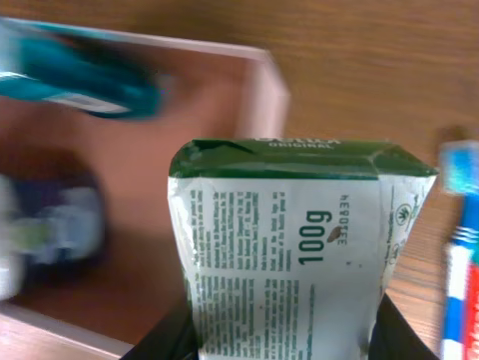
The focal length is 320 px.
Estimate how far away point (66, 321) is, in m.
0.230
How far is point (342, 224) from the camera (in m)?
0.065
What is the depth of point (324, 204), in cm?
6.3
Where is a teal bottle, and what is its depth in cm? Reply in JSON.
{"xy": [10, 60], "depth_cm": 15.8}
